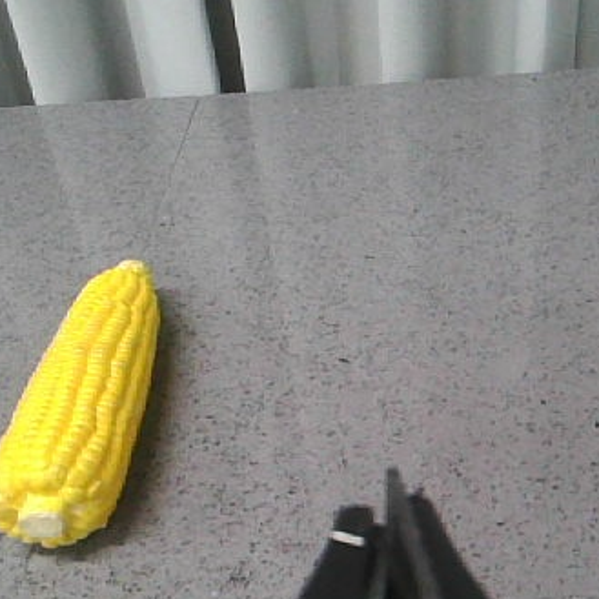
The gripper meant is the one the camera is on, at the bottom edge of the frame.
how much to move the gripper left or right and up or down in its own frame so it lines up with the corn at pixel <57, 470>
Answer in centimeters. It's 12.1 cm to the left and 9.6 cm down in the gripper's frame.
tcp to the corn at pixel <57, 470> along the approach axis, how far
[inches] Something like 7.7 in.
